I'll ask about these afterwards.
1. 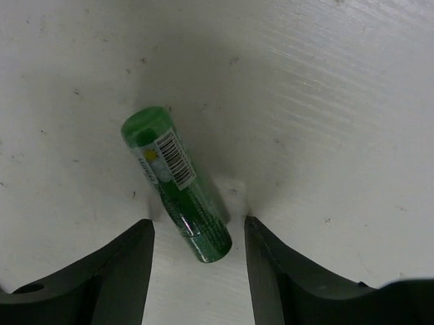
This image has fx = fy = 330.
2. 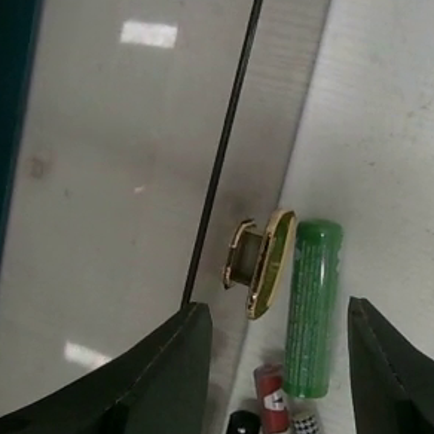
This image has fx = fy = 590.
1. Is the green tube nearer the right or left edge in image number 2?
right
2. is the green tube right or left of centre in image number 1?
left
